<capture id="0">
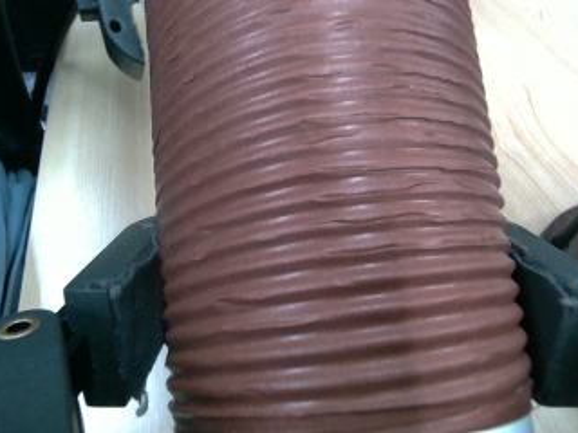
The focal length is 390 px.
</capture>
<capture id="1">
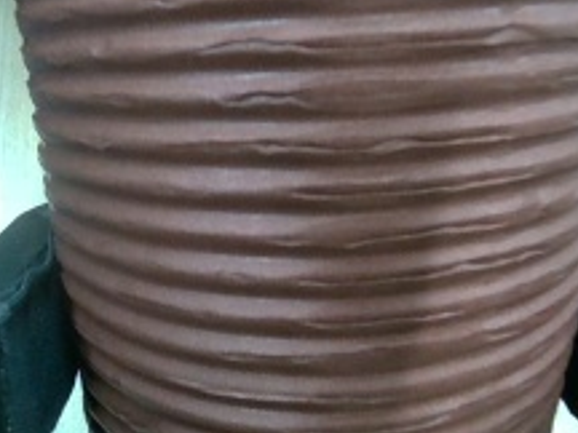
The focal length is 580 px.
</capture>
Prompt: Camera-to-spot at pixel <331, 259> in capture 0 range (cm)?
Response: 5.6

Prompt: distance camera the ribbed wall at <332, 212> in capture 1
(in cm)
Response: 5.1

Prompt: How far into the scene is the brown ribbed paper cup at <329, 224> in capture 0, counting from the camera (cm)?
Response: 5.6

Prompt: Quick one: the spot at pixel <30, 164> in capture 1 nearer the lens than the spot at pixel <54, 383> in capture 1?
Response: no

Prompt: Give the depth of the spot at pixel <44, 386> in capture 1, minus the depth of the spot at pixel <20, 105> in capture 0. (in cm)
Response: -24.5

